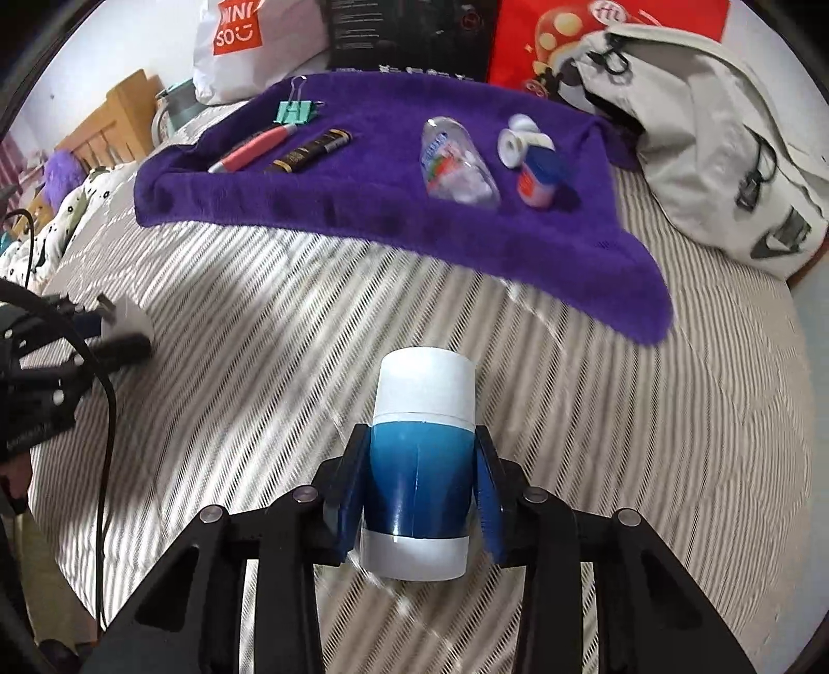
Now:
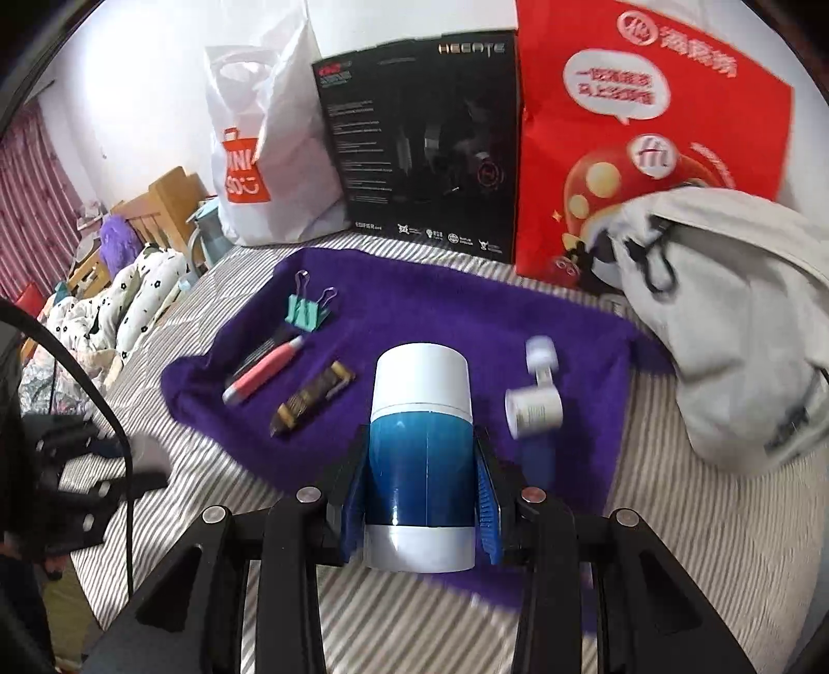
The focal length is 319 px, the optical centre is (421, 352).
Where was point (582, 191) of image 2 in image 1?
[550, 30]
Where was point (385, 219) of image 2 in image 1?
[367, 62]
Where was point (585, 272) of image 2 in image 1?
[552, 93]
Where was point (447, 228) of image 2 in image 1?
[427, 65]
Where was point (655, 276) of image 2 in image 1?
[613, 64]
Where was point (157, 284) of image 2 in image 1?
[106, 194]
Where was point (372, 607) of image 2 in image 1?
[392, 316]
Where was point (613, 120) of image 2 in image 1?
out of view
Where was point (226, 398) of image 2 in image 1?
[211, 171]
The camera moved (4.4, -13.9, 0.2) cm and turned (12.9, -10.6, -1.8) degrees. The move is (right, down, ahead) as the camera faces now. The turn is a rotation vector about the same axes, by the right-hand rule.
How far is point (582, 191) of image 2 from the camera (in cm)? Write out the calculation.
Same point in image 1: (550, 30)
Lens distortion: too large to triangulate
Depth by eye: about 20.1 cm
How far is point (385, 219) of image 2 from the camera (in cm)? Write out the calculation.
Same point in image 1: (367, 62)
Lens distortion: too large to triangulate
Depth by eye: about 35.1 cm
